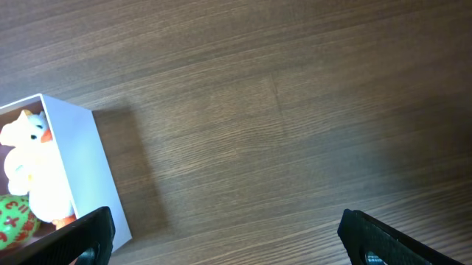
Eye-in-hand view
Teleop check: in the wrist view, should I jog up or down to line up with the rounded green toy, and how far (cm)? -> 14.3 centimetres down.
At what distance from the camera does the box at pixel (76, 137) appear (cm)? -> Approx. 28.3 centimetres.
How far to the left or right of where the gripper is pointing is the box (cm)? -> 18.9 centimetres to the left.
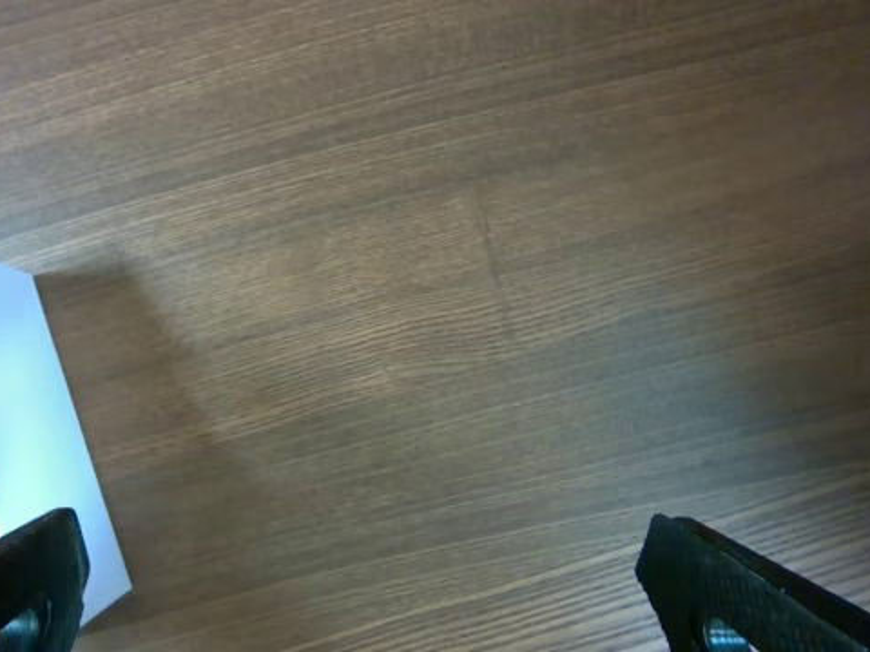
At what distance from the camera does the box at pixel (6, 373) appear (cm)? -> Approx. 28.2 centimetres.
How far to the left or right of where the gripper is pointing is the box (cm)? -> 18.2 centimetres to the left.
